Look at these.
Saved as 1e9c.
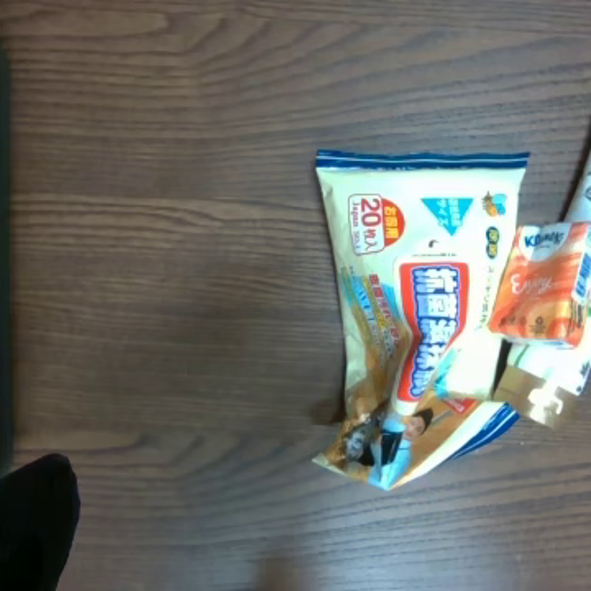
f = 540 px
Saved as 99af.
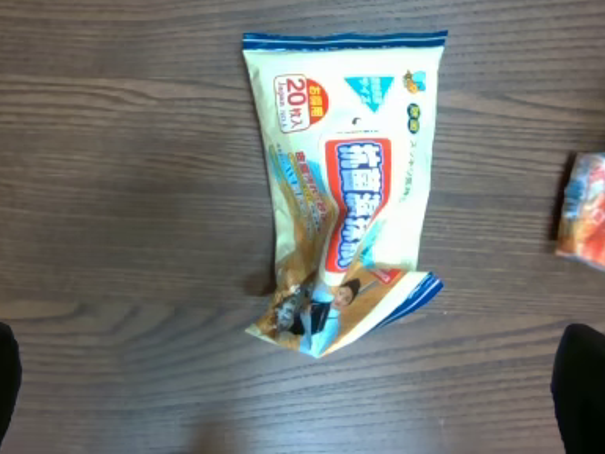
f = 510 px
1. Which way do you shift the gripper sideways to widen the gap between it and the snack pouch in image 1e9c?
Left.
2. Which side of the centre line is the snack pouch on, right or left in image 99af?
Right.
